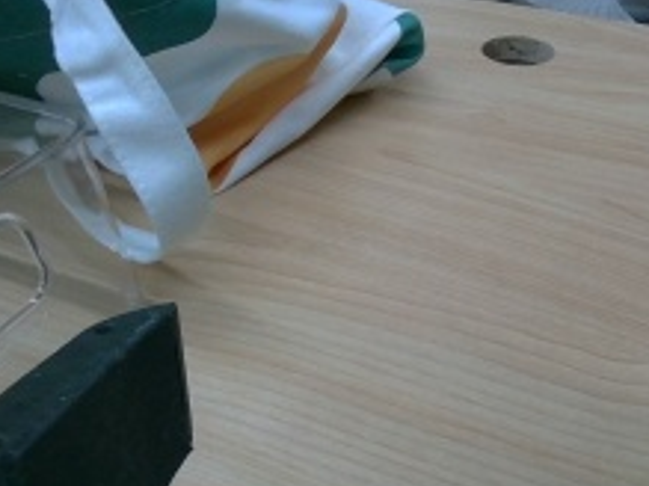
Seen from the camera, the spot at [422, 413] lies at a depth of 20.8 cm.
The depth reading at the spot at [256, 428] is 21.1 cm.
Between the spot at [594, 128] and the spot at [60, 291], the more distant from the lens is the spot at [594, 128].
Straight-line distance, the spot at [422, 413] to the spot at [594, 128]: 21.7 cm.
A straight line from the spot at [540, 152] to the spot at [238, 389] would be 20.2 cm long.
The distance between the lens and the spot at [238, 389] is 22.5 cm.
